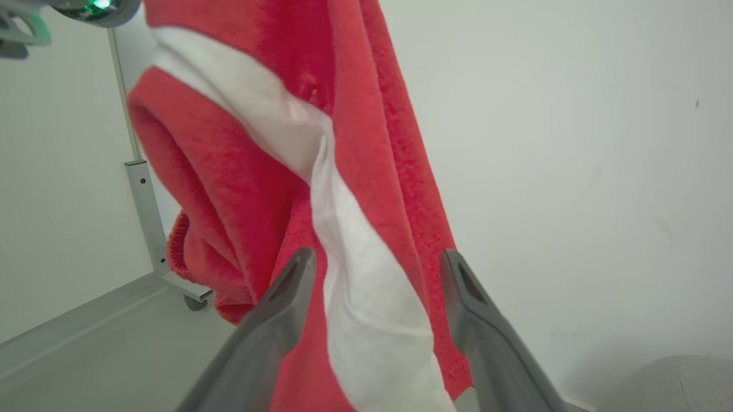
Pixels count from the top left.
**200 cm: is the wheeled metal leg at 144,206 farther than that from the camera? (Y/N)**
N

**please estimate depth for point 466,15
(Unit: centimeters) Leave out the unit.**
46.5

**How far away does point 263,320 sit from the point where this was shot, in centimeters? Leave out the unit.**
7.7

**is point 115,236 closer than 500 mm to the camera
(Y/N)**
N

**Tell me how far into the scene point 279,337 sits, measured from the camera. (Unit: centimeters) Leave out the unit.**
7.8

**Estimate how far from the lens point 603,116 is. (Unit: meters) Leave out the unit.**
0.411

